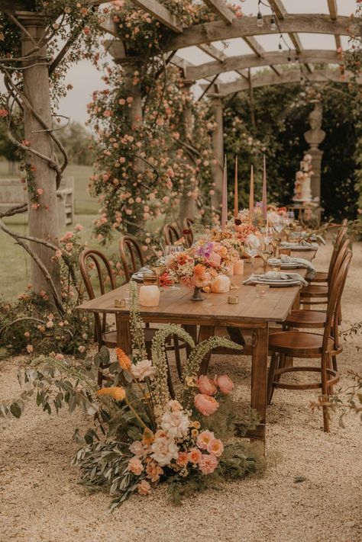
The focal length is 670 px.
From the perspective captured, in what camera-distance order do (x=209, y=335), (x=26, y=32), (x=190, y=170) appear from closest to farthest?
(x=209, y=335) → (x=26, y=32) → (x=190, y=170)

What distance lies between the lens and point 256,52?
27.5 feet

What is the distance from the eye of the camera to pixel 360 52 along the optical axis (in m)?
6.90

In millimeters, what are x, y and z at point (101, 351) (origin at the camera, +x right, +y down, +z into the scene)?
(-375, 381, 3137)

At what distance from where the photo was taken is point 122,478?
2805mm

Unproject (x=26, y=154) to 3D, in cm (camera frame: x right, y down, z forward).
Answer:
(-110, -83, 473)

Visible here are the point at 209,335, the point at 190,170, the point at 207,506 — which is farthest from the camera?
the point at 190,170

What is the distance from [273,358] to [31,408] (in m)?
1.42

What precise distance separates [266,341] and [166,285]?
56 cm

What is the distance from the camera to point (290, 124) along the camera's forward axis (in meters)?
12.6

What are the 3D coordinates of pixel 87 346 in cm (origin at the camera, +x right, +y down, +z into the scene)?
(-69, 56, 491)

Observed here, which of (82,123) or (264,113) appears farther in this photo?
(264,113)

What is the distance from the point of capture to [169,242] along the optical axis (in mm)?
5113

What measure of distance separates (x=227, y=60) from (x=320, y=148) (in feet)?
14.4

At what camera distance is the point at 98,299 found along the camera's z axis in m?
3.34

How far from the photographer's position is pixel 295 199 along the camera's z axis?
10.5 meters

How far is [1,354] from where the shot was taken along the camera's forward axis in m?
4.95

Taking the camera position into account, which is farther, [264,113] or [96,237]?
[264,113]

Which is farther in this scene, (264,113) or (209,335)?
(264,113)

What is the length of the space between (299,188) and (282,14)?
353 centimetres

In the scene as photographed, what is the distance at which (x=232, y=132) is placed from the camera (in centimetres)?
1130

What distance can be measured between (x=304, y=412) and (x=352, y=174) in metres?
9.24

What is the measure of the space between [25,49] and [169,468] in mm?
3092
